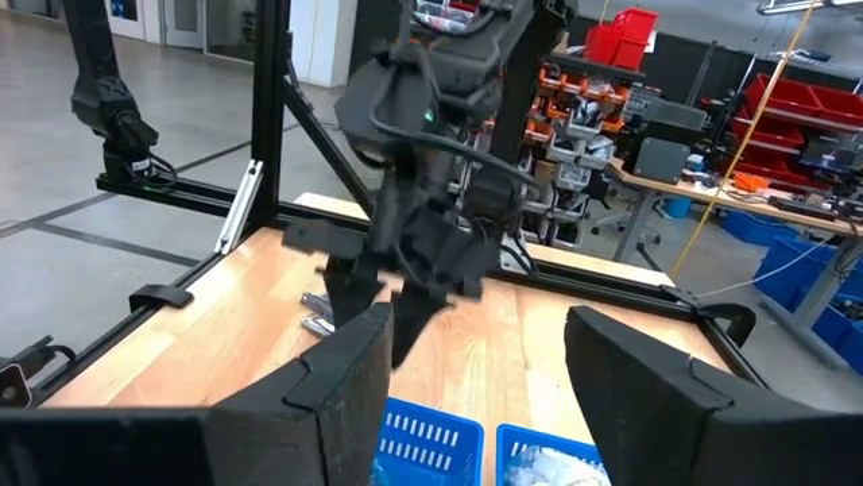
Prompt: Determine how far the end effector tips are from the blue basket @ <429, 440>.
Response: Distance is 11.2 in.

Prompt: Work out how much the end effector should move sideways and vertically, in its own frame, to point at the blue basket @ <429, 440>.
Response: It's 0.6 in left and 8.7 in down in the gripper's frame.

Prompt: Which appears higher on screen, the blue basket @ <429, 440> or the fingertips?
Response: The fingertips are higher in the picture.

